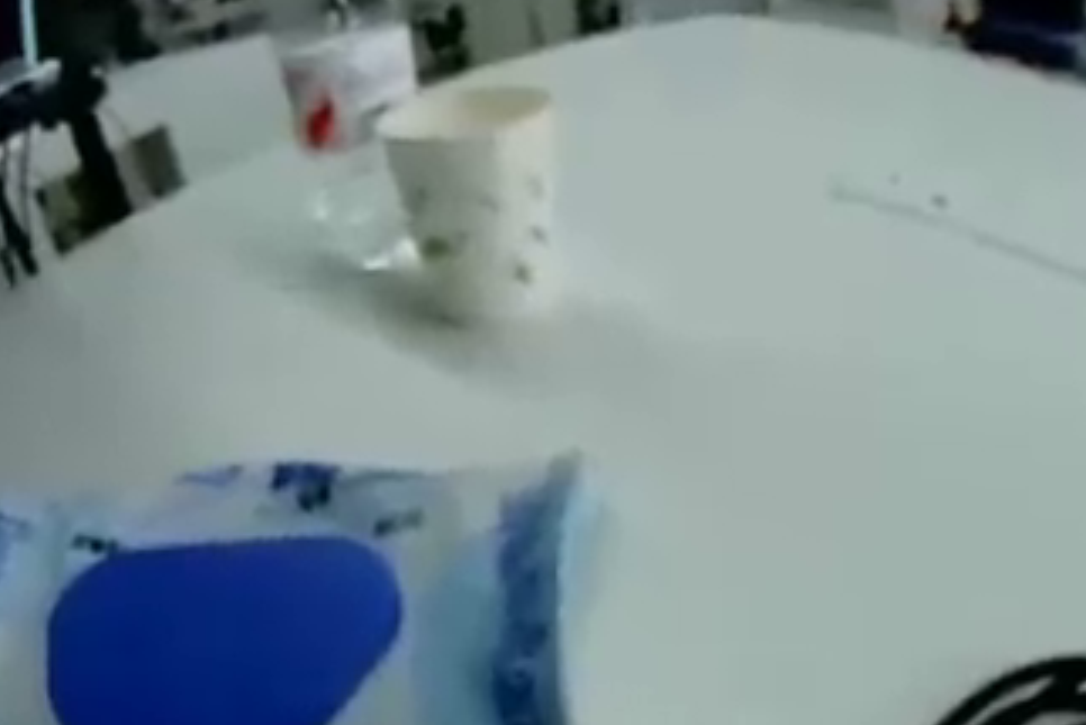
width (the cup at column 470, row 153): 5cm
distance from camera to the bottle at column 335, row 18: 25cm
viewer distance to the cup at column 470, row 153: 22cm
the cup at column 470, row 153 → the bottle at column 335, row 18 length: 10cm
